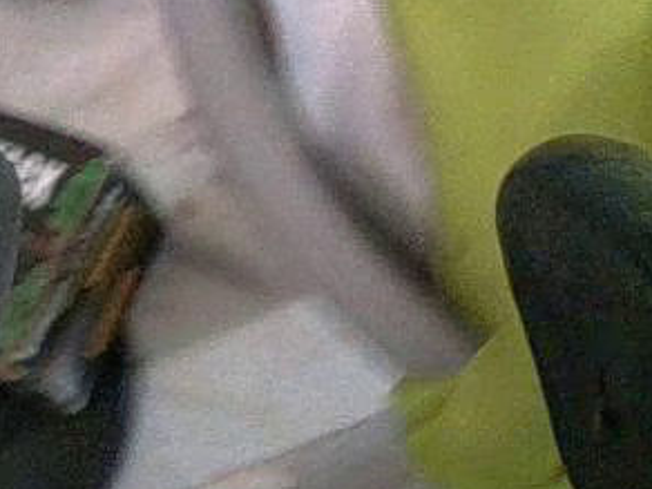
From the lens, the spot at (289, 23) is about 21.6cm away.
In the comparison between the spot at (449, 112) and the spot at (646, 338), the closer to the camera is the spot at (646, 338).
From where the picture was taken, the spot at (21, 358) is about 65.1cm away.
Seen from the camera, the spot at (351, 438) lies at a depth of 74.5cm.
The spot at (152, 331) appears at a camera distance of 80.1cm.
The spot at (566, 418) sits 9.6cm from the camera.
